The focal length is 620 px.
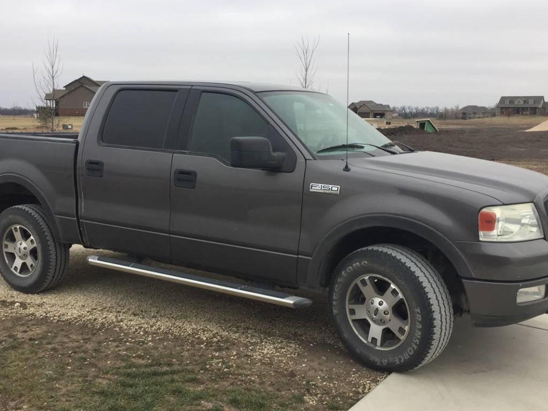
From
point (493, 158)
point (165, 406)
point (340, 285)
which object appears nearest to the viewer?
point (165, 406)

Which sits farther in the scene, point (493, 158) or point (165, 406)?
point (493, 158)

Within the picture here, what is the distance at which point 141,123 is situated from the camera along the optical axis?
208 inches

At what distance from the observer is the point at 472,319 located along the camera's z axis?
4.00 meters

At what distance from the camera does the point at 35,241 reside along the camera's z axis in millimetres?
5784

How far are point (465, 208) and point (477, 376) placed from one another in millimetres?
1194

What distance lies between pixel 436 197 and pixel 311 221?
88 cm

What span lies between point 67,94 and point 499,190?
24.9 m

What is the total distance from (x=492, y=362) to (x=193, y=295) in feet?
9.17

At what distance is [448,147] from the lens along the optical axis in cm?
3060

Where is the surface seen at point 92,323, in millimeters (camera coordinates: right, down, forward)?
(-1530, 994, 5172)

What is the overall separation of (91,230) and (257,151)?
199 cm

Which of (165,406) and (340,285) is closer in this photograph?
(165,406)

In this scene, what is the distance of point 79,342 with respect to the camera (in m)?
4.70

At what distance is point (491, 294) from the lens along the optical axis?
12.6 feet

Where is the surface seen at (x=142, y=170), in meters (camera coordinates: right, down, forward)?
(-1.08, -0.29, 5.07)

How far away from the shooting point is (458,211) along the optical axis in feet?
12.7

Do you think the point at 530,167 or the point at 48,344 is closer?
the point at 48,344

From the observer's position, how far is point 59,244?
5789 millimetres

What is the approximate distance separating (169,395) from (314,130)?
224cm

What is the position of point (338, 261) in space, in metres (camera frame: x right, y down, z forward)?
(0.48, 0.42, 4.59)

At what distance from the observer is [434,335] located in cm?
390

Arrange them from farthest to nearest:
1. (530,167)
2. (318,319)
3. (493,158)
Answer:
(493,158) > (530,167) > (318,319)
